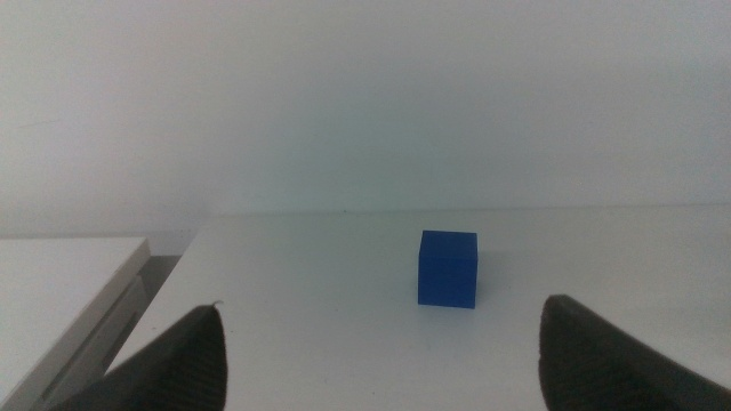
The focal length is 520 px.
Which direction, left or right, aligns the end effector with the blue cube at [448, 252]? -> Right for the blue cube at [448, 252].
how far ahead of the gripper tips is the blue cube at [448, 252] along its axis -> 303 millimetres or so.
